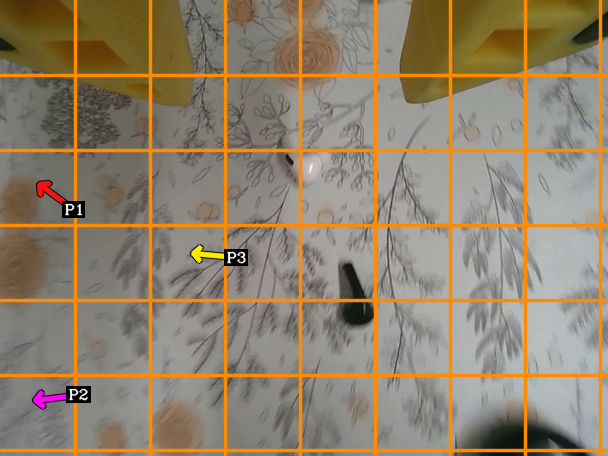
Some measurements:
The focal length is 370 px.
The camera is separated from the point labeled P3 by 0.210 m.
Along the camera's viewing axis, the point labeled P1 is 0.234 m out.
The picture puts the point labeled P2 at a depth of 0.212 m.
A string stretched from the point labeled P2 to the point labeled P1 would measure 0.130 m.
